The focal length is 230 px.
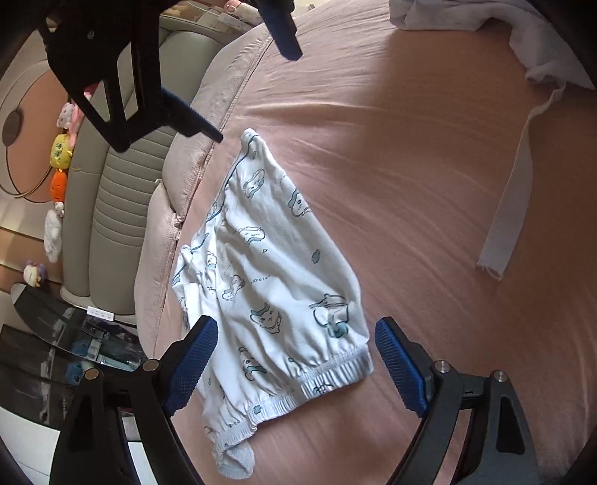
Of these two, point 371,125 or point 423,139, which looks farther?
point 371,125

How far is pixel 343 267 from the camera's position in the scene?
0.169 m

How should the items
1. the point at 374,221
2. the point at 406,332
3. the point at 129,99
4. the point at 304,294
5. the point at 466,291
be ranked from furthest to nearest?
the point at 129,99 → the point at 304,294 → the point at 374,221 → the point at 406,332 → the point at 466,291

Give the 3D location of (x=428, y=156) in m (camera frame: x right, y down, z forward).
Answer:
(0.093, -0.070, 0.133)

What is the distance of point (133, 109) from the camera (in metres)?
0.616

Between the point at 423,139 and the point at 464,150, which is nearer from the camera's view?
the point at 464,150

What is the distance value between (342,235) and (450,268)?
9.3cm

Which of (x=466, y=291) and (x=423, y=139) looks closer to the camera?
(x=466, y=291)

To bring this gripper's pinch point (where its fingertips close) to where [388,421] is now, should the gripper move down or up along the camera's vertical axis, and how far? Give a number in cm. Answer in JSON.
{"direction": "down", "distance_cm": 8.1}

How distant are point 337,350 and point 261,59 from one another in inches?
24.18

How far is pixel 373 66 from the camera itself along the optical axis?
0.584 ft

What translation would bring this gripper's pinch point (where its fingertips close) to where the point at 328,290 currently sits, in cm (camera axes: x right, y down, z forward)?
(2.5, -0.8, 4.4)

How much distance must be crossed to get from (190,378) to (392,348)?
0.299 feet

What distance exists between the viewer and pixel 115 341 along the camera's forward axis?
129.0 cm

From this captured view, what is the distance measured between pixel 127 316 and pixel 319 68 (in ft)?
4.403

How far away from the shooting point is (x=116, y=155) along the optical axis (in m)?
0.651

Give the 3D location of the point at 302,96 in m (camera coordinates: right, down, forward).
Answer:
(0.009, -0.229, 0.275)

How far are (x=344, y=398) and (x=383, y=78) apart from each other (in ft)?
0.959

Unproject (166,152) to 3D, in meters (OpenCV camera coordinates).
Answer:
(-0.498, -0.400, 0.726)

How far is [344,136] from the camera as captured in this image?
0.656ft

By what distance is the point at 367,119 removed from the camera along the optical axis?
18.0cm

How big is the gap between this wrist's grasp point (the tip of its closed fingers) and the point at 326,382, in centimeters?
6.5

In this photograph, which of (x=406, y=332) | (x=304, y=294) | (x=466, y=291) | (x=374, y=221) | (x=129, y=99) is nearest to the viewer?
(x=466, y=291)

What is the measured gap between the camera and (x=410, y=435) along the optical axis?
10.5cm

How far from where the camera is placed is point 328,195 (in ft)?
0.681

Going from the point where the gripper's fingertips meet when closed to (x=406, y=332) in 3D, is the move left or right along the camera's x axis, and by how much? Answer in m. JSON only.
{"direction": "right", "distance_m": 0.072}

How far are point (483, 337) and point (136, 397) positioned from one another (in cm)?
16.2
